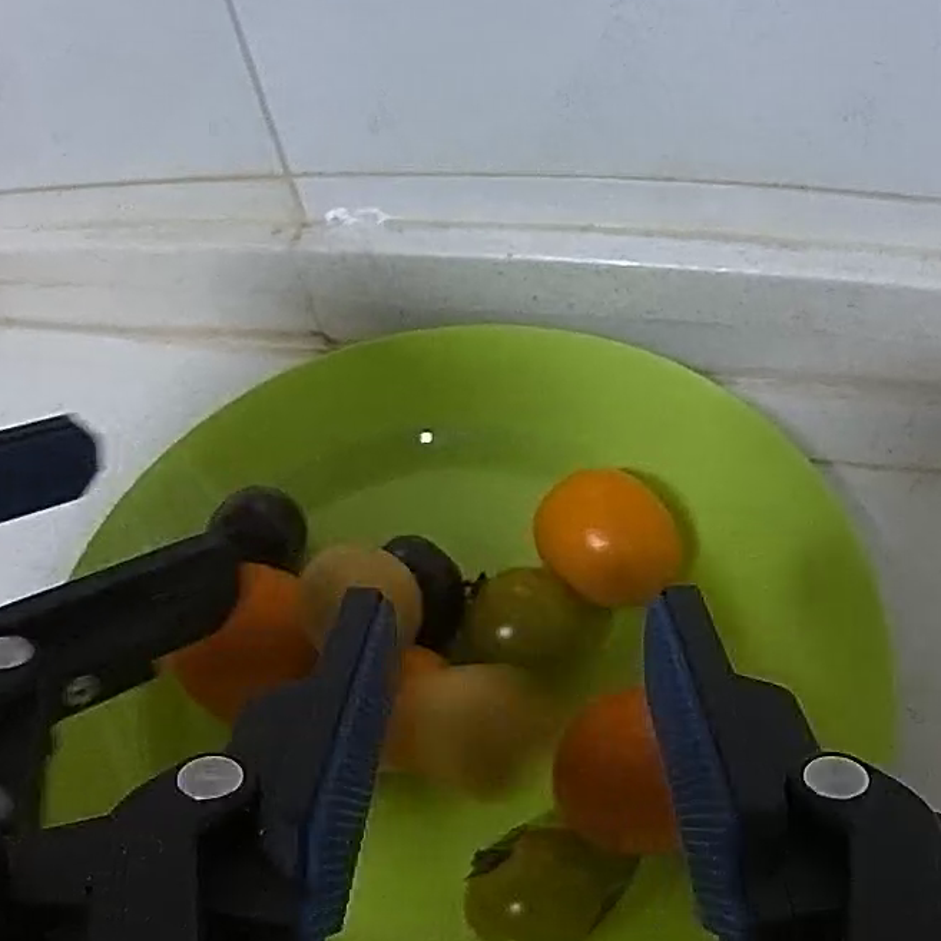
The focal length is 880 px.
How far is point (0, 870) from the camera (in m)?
0.06
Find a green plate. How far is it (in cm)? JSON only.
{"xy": [447, 431], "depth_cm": 25.7}
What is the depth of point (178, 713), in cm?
20.7
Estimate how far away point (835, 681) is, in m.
0.18
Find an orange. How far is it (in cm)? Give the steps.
Position in the image: (606, 536)
Edges: (565, 581), (654, 493)
Apparent size = sqrt((654 - 565)**2 + (581 - 493)**2) = 125 px
Physical size ~ 3.0 cm
Distance = focal length * physical size / apparent size = 880 * 3.0 / 125 = 21.1 cm
